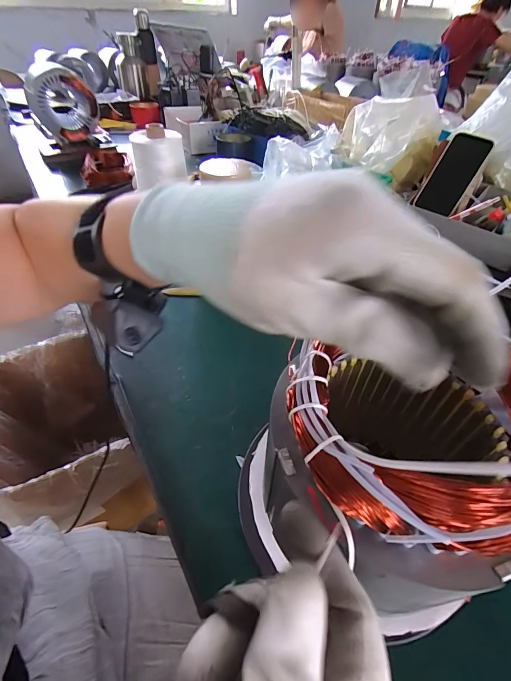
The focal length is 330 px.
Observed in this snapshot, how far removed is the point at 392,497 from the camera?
0.134 m

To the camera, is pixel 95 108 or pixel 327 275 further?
pixel 95 108

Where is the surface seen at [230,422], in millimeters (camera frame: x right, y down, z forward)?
(-28, 90, 357)

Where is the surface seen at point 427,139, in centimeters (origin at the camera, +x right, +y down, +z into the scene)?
(36.5, -42.7, 69.1)

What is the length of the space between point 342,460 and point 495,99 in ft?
2.648

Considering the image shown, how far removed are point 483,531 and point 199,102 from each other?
4.495 feet

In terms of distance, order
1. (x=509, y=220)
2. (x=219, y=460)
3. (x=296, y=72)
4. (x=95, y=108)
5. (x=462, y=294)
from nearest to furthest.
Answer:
(x=462, y=294)
(x=219, y=460)
(x=509, y=220)
(x=95, y=108)
(x=296, y=72)

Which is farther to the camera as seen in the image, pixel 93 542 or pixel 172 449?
pixel 93 542

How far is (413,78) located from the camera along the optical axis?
651 mm

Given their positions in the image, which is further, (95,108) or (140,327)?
(95,108)

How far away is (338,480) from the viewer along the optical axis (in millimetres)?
152

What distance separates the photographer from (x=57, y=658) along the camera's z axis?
11.44 inches

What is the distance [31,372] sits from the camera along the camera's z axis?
836 millimetres

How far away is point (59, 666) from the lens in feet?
0.949

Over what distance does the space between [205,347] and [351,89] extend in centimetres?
118.8

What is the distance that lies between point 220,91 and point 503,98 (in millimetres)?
1036

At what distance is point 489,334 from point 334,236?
64mm

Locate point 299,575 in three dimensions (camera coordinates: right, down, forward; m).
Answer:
(0.016, 0.085, 0.117)

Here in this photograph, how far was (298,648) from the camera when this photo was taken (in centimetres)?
10.5

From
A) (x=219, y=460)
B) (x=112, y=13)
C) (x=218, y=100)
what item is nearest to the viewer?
(x=219, y=460)

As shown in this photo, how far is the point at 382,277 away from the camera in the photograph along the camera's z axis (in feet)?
0.381

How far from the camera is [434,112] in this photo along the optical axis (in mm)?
663

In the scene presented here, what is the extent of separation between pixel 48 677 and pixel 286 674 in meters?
0.324
